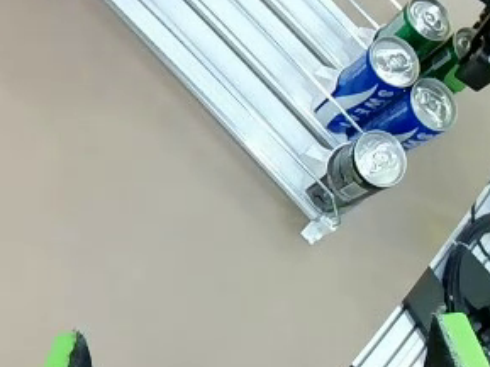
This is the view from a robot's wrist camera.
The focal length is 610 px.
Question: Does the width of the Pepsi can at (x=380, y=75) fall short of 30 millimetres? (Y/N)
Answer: N

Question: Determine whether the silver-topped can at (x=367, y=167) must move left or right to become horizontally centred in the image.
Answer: left

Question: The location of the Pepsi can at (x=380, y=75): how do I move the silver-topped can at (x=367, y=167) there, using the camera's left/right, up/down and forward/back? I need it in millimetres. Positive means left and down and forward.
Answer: [-16, -82, +9]

